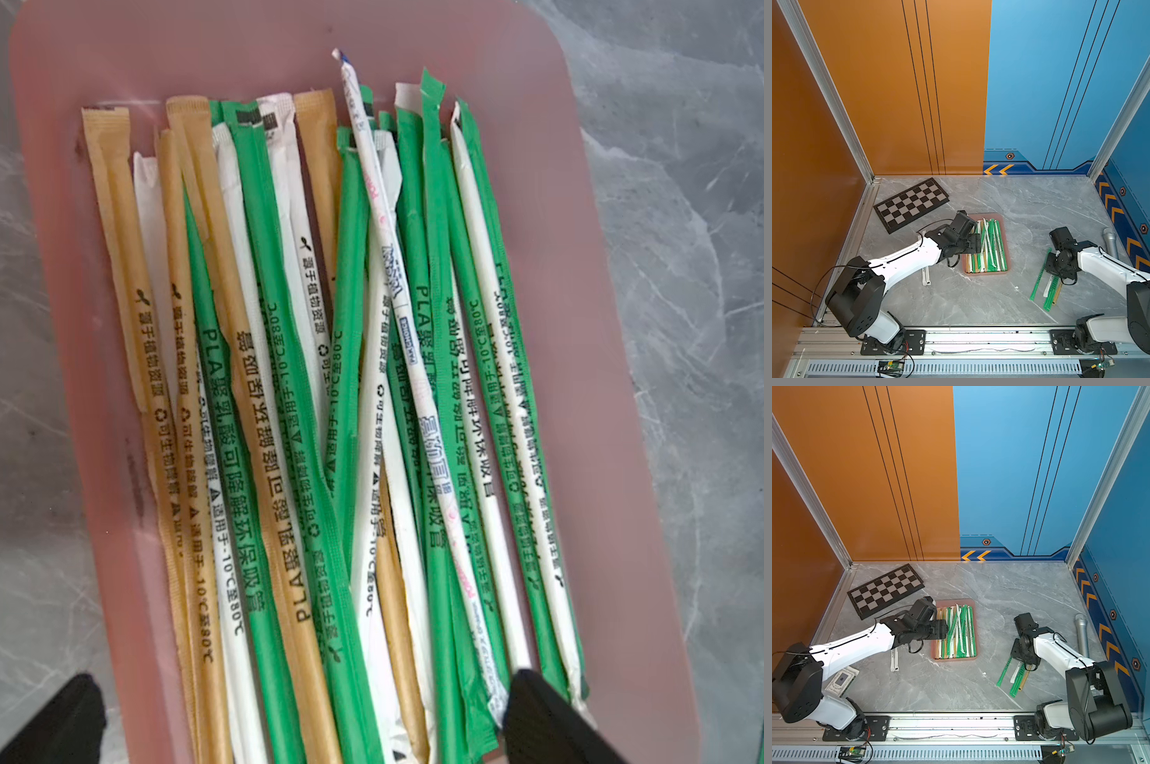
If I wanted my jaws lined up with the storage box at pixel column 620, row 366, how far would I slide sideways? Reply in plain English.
The lateral move that lines the hand up with the storage box at pixel column 620, row 366 is 4.5 inches right.
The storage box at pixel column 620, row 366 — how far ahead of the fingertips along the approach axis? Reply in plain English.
Only counting the approach direction, the storage box at pixel column 620, row 366 is forward of the fingertip plane by 4.6 inches.
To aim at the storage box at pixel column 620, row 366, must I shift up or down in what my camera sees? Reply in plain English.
In the wrist camera image, pointing straight at the storage box at pixel column 620, row 366 requires the gripper to move up.
